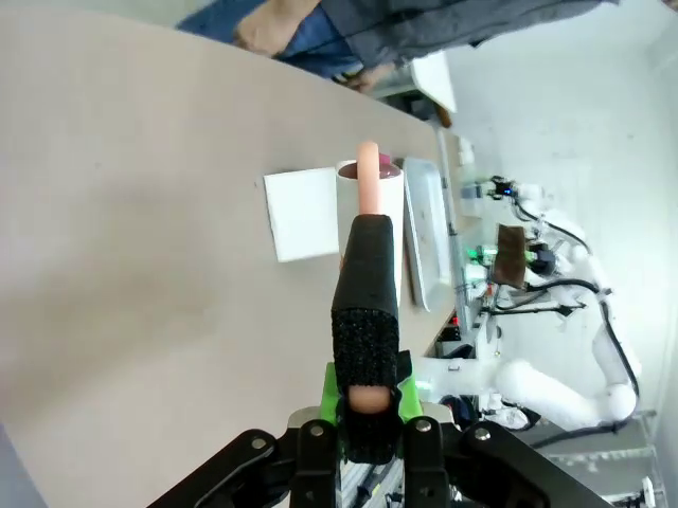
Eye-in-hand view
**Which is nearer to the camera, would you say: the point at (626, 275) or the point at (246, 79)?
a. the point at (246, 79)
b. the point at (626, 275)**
a

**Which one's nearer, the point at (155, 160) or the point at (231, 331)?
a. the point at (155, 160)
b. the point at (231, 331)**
a

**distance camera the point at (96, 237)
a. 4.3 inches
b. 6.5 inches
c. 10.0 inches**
c

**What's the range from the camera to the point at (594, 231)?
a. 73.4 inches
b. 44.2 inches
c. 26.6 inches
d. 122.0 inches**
d

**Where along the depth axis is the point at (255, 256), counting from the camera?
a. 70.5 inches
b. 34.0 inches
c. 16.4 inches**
c

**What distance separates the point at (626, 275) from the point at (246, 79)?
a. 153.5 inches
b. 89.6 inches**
a

